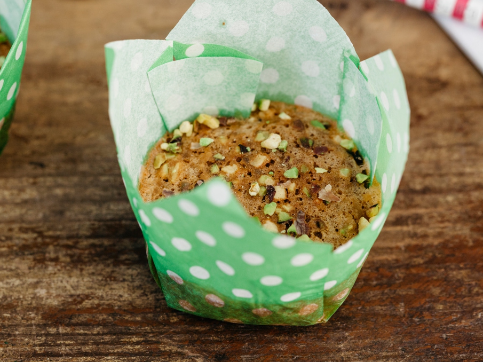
### Depth of the green polka dot paper liner near (x=224, y=81) from the viewer in centimeters?
21.8 cm

### Between the green polka dot paper liner near (x=224, y=81) and the golden brown cake crust near (x=275, y=160), how far is it in centimeters?
2.6 cm

### Compute the depth of the golden brown cake crust near (x=275, y=160) in camera coordinates. (Unit: centimeters)
21.2 cm

### Give me the depth of the point at (x=100, y=253). (Unit: centimeters)
22.9 cm

### For this image, determine the depth of the point at (x=5, y=194). (Unit: centimeters)
23.9 cm

### What's the distance to the point at (x=192, y=167) from the camera position in centimeters?
21.2 cm

### How distant is the point at (x=5, y=194) from the point at (x=100, y=253) in centimeters?
3.6 cm

### Is the point at (x=270, y=139) nearer than 10 cm to the camera or not? Reply YES or NO.
NO

